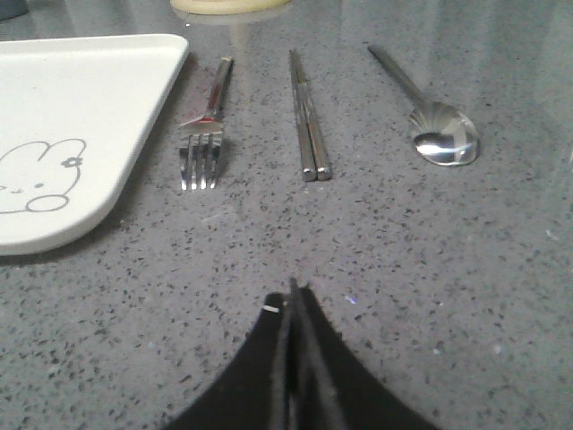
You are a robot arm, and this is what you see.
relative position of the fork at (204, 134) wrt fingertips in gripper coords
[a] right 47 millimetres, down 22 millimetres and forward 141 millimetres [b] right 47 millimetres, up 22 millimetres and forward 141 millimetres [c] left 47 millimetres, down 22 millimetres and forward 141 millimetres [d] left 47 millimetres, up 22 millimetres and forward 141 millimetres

d

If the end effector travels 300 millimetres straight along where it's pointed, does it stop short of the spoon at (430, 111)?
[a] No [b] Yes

a

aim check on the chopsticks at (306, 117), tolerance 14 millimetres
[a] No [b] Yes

a

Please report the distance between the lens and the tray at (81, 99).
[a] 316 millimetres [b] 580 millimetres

a

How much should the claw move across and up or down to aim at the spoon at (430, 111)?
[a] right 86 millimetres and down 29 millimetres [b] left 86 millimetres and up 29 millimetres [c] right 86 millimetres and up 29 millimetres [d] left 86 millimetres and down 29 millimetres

c

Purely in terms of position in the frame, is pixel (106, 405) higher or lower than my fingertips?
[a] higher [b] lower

b

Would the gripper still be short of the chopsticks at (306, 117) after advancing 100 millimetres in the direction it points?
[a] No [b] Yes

b

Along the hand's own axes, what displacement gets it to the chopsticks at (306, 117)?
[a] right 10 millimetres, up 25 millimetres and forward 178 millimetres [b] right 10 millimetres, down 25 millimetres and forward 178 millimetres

a

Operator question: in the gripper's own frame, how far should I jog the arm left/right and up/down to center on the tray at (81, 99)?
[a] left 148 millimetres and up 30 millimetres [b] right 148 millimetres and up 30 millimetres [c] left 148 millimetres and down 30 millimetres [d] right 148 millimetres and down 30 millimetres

a

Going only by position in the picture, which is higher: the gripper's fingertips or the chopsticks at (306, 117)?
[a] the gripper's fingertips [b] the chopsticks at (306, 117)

b

